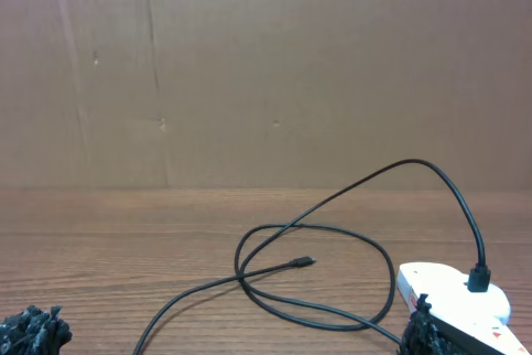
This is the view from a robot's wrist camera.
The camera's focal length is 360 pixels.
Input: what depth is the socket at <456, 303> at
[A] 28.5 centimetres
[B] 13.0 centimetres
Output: A
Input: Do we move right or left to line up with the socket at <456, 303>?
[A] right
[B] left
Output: A
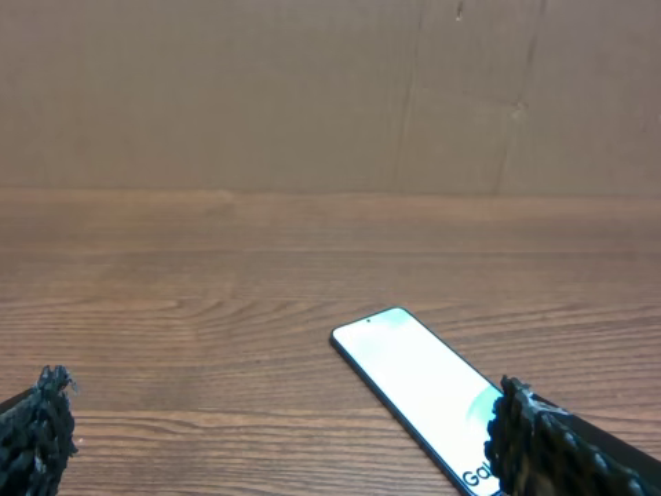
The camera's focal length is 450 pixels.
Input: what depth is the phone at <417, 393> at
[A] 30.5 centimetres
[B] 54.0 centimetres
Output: A
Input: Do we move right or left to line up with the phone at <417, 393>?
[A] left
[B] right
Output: B
